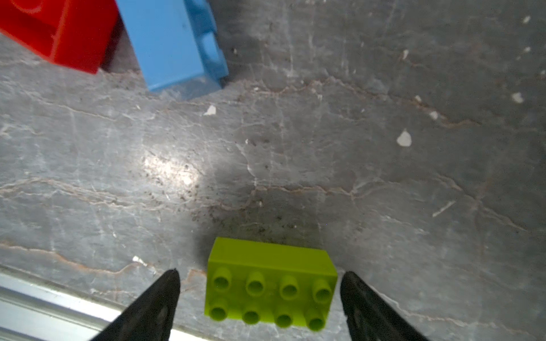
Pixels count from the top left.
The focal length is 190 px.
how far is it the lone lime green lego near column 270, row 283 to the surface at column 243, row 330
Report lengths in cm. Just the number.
5.8
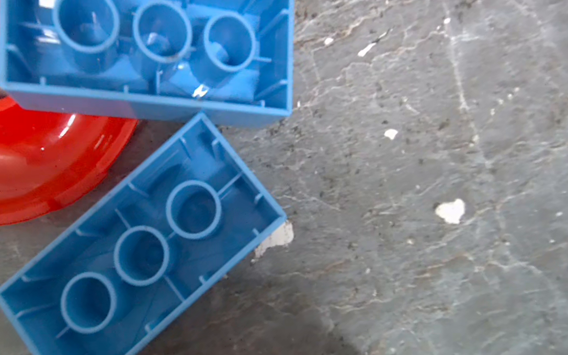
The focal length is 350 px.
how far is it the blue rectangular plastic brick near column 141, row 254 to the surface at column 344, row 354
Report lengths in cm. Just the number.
6.2
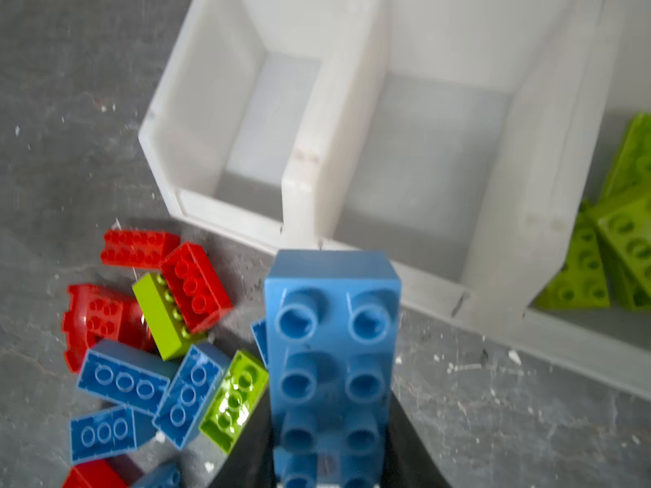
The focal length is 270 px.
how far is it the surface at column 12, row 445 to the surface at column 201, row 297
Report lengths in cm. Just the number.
25.3
